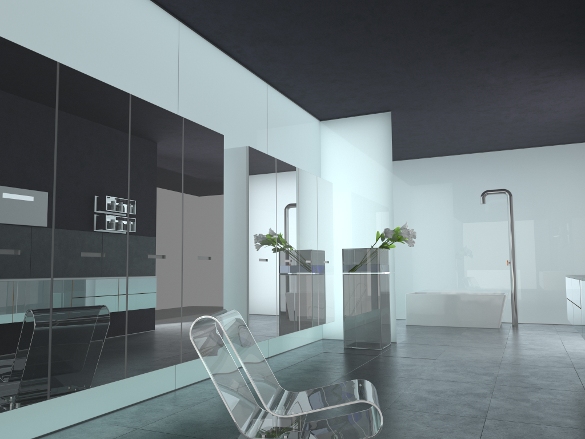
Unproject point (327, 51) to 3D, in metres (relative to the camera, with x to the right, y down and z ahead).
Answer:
(0.42, -2.15, 6.10)

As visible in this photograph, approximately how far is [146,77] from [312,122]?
416 cm

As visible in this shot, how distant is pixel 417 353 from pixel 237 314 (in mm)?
3968

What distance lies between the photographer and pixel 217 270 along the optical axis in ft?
16.5

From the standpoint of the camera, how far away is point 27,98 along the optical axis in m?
3.17

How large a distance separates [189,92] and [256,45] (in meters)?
1.08

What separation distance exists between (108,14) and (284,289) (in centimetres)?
364

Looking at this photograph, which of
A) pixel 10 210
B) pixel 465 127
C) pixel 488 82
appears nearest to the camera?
pixel 10 210

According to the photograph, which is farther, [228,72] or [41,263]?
[228,72]

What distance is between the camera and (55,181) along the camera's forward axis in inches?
131

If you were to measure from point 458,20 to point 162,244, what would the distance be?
12.6ft

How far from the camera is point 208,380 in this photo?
5.43 meters

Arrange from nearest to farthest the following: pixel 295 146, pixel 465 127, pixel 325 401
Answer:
pixel 325 401, pixel 295 146, pixel 465 127

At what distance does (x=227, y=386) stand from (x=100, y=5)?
3.31 metres

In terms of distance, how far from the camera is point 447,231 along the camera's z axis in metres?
11.6

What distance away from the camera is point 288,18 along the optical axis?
5.29 meters

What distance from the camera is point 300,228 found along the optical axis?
6.96 meters

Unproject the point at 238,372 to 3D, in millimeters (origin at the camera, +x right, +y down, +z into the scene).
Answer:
(-414, 1092, 3887)

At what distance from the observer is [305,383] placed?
17.3 feet

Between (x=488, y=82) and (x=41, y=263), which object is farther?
(x=488, y=82)

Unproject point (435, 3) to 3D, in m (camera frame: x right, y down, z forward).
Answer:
(1.42, -2.25, 5.02)

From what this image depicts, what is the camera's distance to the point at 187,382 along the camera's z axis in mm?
5166
